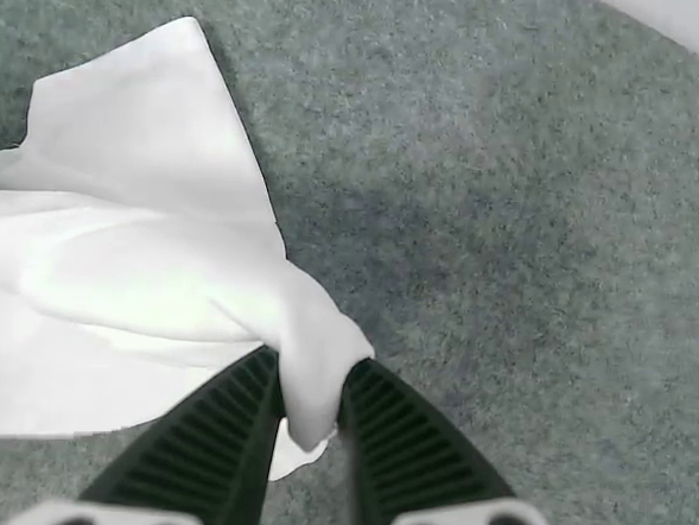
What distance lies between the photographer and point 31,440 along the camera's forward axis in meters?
0.255

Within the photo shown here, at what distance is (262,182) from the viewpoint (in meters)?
0.264

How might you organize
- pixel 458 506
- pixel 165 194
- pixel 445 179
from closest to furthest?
pixel 458 506, pixel 165 194, pixel 445 179

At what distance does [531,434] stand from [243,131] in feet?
0.753

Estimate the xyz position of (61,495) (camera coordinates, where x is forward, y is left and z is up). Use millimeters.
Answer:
(257, 139, -112)

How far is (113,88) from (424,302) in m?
0.190

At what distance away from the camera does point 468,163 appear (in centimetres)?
30.8

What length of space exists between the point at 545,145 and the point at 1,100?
0.291 metres

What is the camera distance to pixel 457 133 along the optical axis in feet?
1.009

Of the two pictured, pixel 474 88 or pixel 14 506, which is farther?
pixel 474 88

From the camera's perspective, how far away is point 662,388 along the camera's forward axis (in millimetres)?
331

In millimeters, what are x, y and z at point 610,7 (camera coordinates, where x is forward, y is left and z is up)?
(334, -160, 156)

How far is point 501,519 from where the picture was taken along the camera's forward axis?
0.247ft

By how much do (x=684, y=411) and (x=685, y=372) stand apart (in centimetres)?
2.4

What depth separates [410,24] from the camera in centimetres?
30.4

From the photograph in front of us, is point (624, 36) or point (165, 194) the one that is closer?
point (165, 194)

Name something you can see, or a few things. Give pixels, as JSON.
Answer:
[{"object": "shirt", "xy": [138, 261]}]

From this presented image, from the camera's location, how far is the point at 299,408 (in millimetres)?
119
